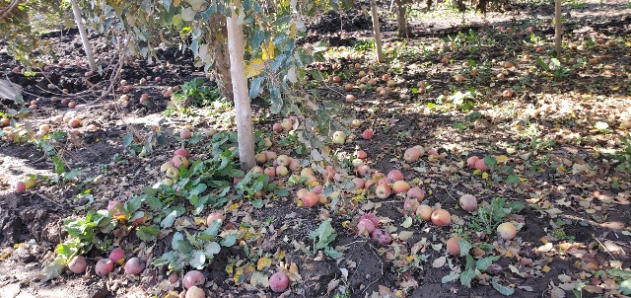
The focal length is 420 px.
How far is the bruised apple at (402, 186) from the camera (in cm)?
306.2
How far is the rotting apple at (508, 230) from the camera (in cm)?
257.0
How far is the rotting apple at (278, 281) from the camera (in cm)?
233.4
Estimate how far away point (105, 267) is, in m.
2.582
